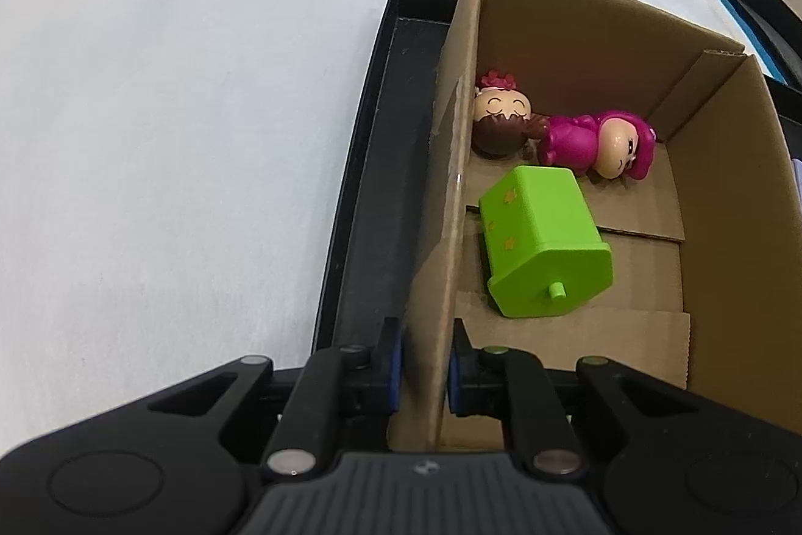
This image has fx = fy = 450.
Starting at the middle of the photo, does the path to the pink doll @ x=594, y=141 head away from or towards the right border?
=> Towards.
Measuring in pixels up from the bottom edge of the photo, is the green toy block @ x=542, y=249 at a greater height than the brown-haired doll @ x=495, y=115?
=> No.
